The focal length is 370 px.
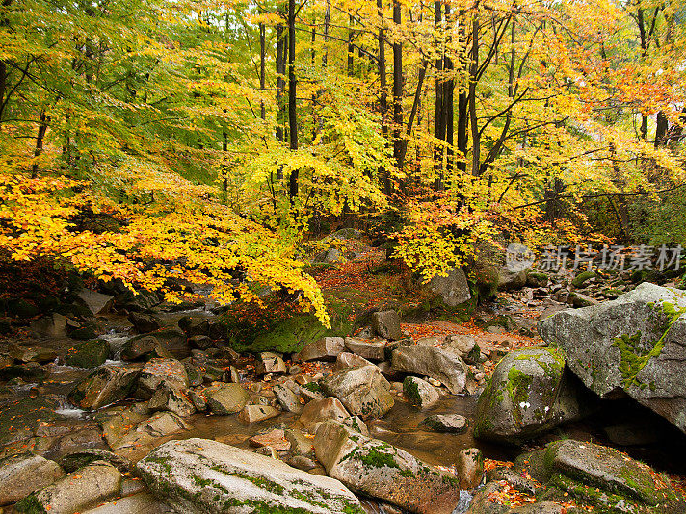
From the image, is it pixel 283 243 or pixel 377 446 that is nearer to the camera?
pixel 377 446

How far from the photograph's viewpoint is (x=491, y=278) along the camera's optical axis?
45.4 feet

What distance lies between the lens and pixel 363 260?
16496 millimetres

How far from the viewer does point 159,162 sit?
9.67 meters

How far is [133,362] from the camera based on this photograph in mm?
9139

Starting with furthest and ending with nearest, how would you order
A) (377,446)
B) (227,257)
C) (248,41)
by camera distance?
(248,41)
(227,257)
(377,446)

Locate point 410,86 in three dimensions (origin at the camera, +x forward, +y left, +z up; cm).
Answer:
(1815, -332, 842)

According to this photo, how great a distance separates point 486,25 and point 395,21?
139 inches

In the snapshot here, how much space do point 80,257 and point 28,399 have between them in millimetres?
3882

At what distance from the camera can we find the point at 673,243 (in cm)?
1357

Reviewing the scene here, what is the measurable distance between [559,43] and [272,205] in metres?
9.33

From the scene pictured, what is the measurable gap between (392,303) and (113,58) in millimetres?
11212

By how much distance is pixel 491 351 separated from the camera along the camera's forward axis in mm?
10103

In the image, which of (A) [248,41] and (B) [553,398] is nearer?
(B) [553,398]

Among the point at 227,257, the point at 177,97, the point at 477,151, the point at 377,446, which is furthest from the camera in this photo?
the point at 477,151

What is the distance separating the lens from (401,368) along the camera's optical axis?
28.8 feet

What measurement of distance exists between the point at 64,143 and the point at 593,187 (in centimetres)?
1809

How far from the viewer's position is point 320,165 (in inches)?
302

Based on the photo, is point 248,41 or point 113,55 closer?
point 113,55

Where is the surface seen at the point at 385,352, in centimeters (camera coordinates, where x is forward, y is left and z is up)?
(942, -109, -245)

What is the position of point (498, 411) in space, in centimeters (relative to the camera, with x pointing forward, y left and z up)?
(607, -254, -253)

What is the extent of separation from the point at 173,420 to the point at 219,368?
8.48 ft

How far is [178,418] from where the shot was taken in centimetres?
670
